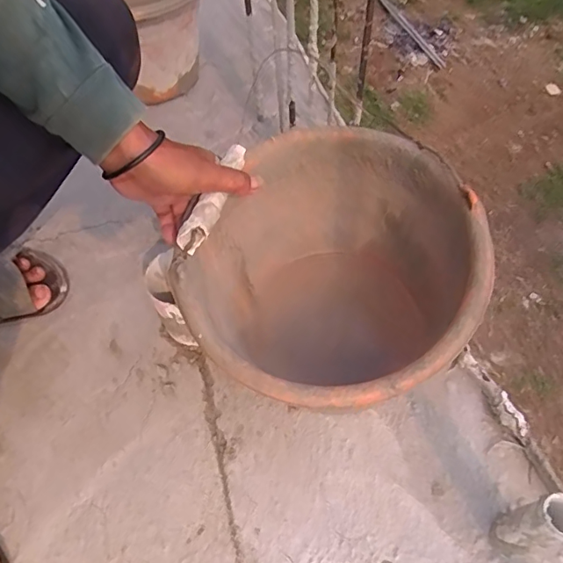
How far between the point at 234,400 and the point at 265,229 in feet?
0.650

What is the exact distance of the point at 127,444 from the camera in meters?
0.556

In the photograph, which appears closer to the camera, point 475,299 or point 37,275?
point 475,299

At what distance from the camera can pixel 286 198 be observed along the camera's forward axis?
55.2 centimetres

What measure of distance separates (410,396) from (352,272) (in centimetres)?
16.4

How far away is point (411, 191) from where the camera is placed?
0.516m

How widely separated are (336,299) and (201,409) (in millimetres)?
216

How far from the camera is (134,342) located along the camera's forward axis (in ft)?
2.064

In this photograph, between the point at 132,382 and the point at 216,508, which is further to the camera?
the point at 132,382

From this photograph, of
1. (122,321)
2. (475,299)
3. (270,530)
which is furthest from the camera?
(122,321)

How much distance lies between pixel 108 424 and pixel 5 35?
1.281 ft

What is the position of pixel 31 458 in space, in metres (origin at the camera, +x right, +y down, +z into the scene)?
(-0.271, 0.192, 0.548)

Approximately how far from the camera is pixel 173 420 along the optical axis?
0.570 meters

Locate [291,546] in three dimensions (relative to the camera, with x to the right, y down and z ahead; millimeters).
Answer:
(10, 260, 491)

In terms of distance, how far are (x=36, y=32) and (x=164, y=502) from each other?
1.435 ft

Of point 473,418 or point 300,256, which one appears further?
point 300,256

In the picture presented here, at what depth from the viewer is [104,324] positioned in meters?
0.644

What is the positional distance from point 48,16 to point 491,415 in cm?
54.4

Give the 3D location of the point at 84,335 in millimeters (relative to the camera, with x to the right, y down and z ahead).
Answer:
(-245, 67, 637)

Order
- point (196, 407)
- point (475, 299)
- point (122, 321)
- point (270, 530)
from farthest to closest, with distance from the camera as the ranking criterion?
point (122, 321), point (196, 407), point (270, 530), point (475, 299)

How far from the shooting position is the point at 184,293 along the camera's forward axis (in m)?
0.429

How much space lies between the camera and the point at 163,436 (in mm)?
559

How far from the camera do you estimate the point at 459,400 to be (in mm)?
550
